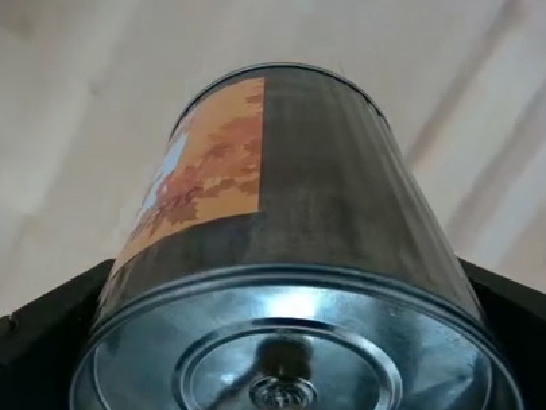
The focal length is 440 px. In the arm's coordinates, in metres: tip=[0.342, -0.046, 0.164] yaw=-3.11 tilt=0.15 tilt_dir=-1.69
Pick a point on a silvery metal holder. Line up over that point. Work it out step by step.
Silvery metal holder: at (283, 273)
Spot straight below the gripper: (271, 272)
Error right in the image ≈ -0.003 m
Error up in the image ≈ 0.019 m
Image right, in the arm's axes = (cos(yaw), sin(yaw)) = (cos(-3.11), sin(-3.11)) = (-1.000, -0.032)
Image up, in the arm's axes = (-sin(yaw), cos(yaw)) = (0.032, -1.000)
Move = error right × image right + error up × image up = -0.003 × (-1.000, -0.032) + 0.019 × (0.032, -1.000) = (0.004, -0.019) m
Goal = tip + move = (0.342, -0.046) + (0.004, -0.019) = (0.346, -0.065) m
Length of the move = √(0.004² + (-0.019)²) = 0.019 m
Lined up to begin with (within 0.02 m)? 0.019 < 0.02, so yes
